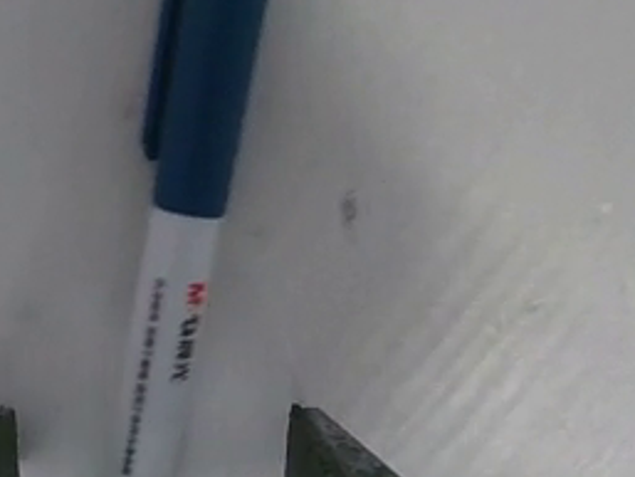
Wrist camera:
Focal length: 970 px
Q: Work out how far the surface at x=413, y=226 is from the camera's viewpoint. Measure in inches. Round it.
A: 6 inches
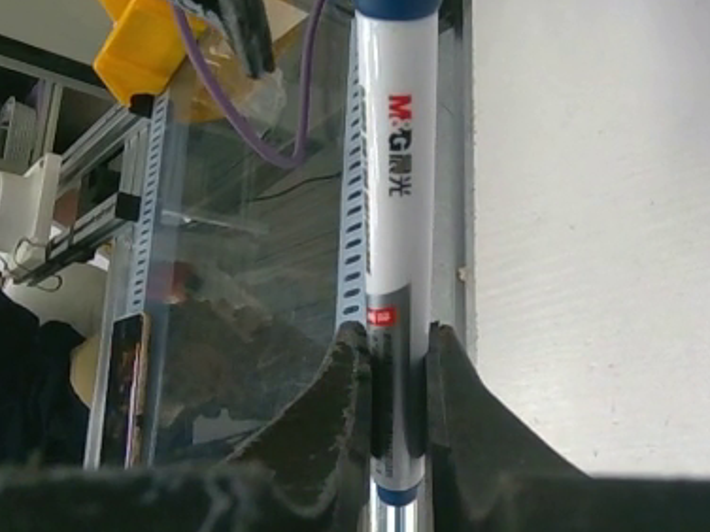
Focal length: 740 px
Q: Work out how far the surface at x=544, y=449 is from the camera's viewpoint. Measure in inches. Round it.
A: 3 inches
